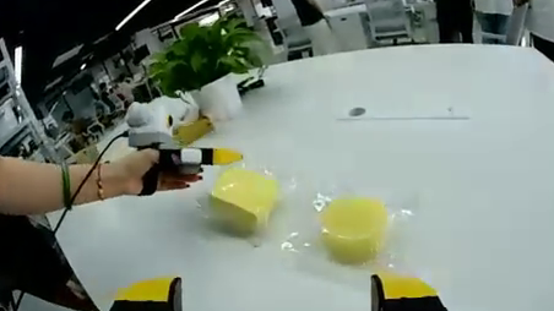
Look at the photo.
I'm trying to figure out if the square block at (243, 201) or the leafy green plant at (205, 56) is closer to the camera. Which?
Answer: the square block
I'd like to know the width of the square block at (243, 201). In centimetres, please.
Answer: approximately 9.1cm
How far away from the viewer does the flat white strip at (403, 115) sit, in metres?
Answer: approximately 0.485m
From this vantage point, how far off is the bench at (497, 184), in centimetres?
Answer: approximately 26.7cm
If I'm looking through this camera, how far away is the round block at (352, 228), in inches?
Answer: approximately 10.8in
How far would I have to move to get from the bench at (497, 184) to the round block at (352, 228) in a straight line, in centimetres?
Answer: approximately 23.2cm
